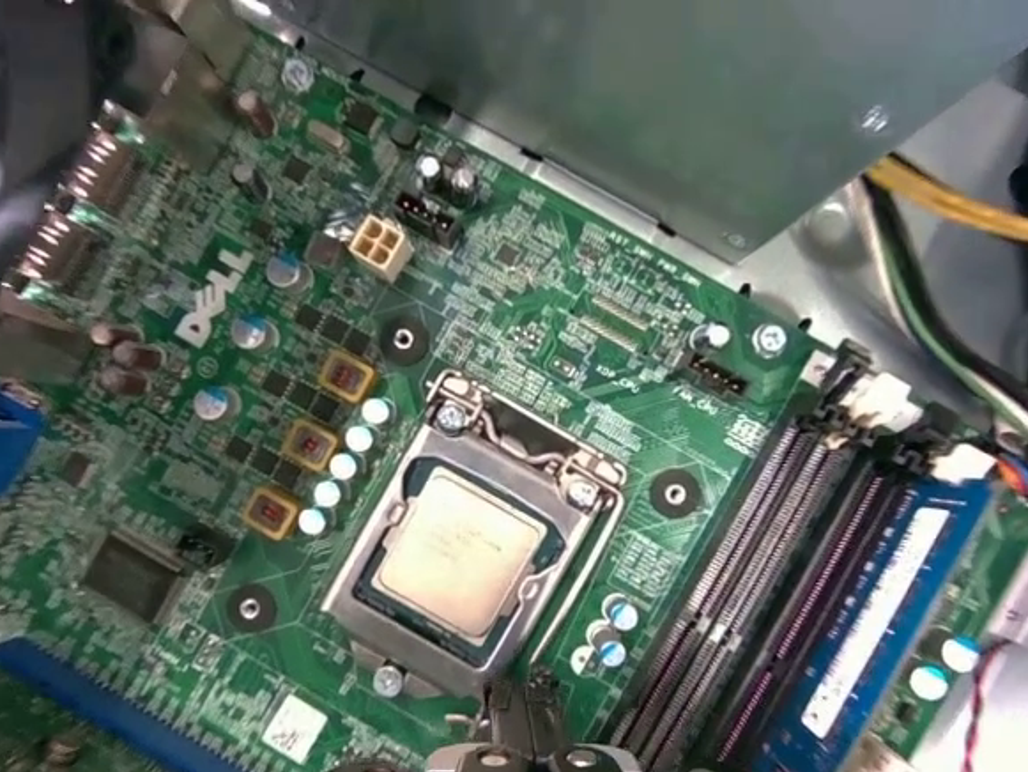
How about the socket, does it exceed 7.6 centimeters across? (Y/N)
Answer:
N
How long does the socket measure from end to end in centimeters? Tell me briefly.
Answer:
Probably 7.5 centimeters.
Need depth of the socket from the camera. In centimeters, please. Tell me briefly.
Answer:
Estimated at 16.5 centimeters.
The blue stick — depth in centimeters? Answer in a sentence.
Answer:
Its depth is about 14.6 centimeters.
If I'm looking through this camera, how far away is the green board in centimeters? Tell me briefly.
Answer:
Roughly 17.0 centimeters.
